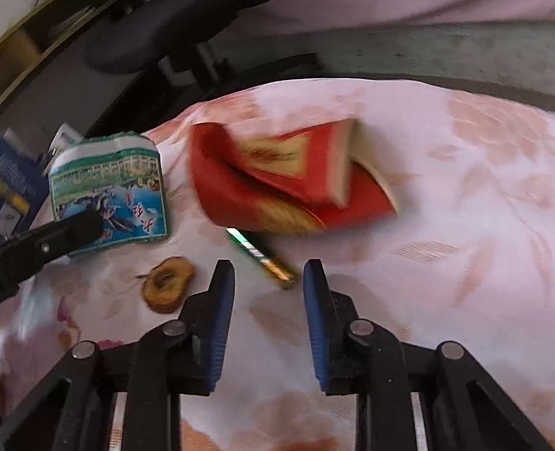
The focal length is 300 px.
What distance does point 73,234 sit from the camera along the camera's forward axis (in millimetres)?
138

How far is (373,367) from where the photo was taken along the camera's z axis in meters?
0.066

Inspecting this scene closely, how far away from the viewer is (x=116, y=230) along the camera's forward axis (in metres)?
0.154

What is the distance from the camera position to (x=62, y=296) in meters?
0.148

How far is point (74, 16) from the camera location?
64.3cm

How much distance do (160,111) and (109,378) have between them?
1.408 metres

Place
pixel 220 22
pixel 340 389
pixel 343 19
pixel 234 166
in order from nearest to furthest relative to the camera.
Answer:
pixel 340 389
pixel 234 166
pixel 220 22
pixel 343 19

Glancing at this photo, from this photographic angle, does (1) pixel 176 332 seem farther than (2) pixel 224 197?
No

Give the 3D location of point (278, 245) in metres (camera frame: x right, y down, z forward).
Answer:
(0.001, 0.010, 0.143)

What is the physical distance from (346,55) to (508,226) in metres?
1.008

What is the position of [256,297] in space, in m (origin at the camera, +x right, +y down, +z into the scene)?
(-0.009, 0.032, 0.130)

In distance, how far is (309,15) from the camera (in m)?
0.745

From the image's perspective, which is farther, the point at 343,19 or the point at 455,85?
the point at 455,85

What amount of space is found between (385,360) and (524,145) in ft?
0.442

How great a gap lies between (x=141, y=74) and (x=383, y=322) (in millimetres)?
1510

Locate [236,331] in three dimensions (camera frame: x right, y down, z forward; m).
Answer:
(-0.017, 0.045, 0.122)

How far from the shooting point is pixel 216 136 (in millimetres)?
127

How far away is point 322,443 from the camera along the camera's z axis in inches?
3.35

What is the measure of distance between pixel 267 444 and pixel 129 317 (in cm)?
9.0

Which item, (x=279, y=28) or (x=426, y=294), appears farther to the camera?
(x=279, y=28)

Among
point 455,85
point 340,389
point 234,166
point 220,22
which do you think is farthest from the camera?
point 455,85

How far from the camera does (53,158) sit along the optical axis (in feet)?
0.797

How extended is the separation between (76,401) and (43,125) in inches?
50.19
